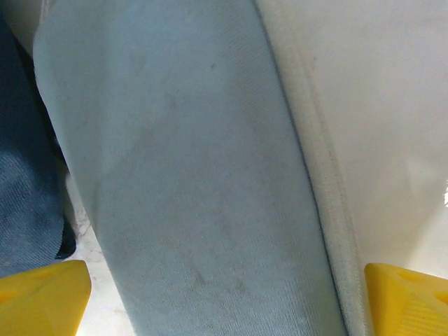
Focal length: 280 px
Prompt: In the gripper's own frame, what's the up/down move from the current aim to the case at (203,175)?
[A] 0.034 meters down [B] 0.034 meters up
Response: [B] 0.034 meters up

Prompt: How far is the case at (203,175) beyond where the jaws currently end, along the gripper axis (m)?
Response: 0.007 meters.

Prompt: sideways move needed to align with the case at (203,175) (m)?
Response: 0.007 meters left.

